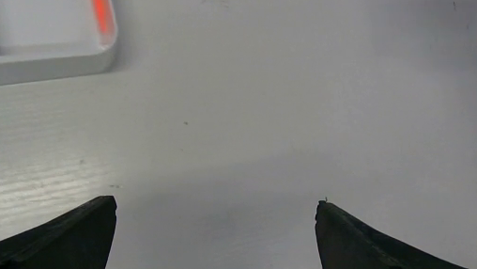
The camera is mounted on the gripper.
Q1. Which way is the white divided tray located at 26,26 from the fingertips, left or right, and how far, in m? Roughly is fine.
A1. Left: 0.15 m.

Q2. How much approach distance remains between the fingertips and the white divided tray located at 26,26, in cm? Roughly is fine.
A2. About 17 cm.

